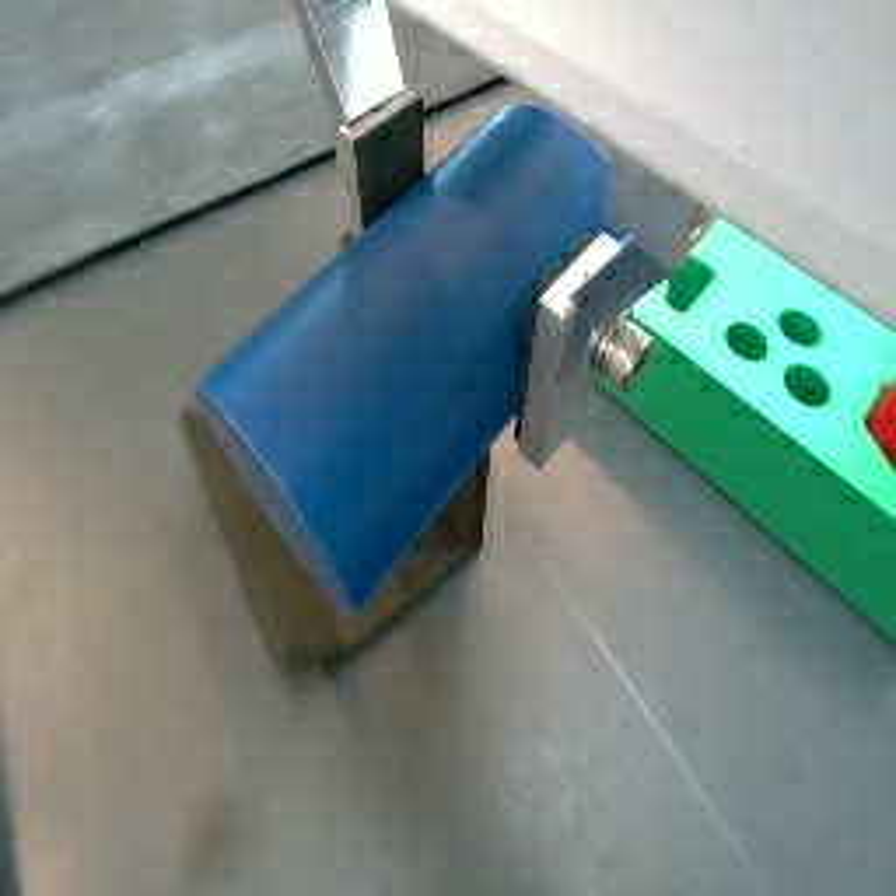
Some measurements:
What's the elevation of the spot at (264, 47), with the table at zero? 5.4 cm.
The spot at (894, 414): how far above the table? 5.9 cm.
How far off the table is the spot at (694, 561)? 0.0 cm.
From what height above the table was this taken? 24.7 cm.
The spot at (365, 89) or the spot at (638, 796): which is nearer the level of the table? The spot at (638, 796).
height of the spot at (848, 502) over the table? 4.1 cm.
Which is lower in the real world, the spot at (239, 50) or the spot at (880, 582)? The spot at (880, 582).
